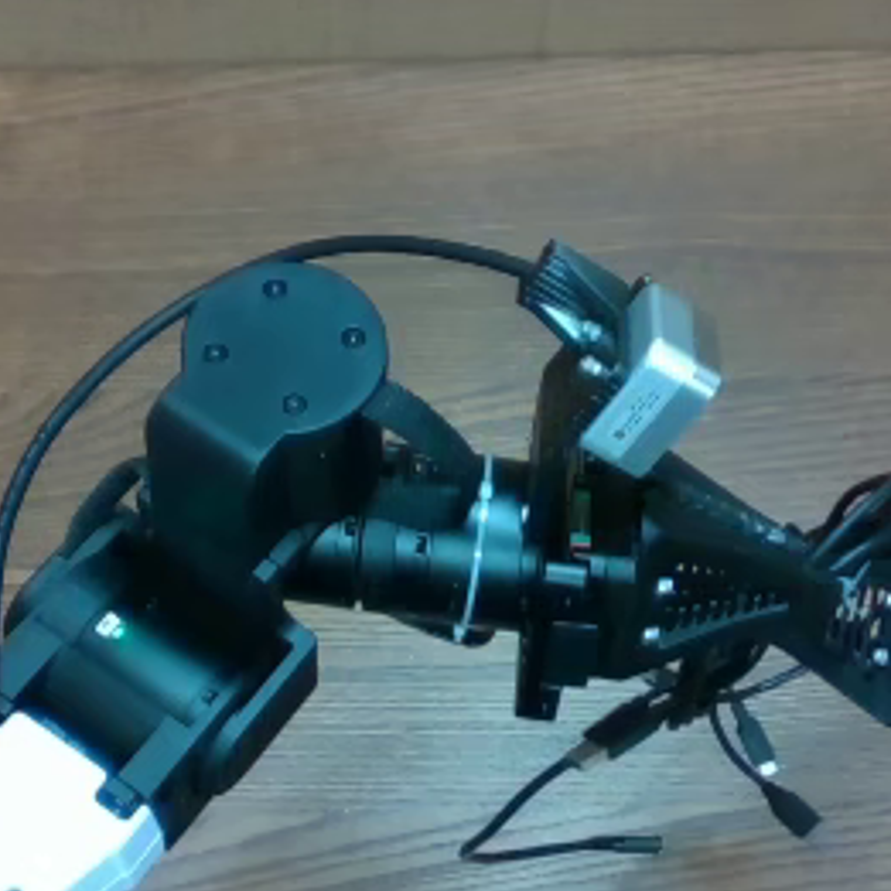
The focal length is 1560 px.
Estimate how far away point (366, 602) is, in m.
0.503
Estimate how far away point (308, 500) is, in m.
0.451
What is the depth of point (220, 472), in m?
0.412
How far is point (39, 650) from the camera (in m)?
0.459
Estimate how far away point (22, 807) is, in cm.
43.9
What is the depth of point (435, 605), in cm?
49.8
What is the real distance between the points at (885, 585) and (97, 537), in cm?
28.3
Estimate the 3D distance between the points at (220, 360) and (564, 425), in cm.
13.6
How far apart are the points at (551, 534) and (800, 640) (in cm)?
17.3
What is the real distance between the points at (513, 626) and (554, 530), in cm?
4.8
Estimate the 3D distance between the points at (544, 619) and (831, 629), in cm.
20.8
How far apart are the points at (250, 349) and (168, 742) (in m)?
0.115
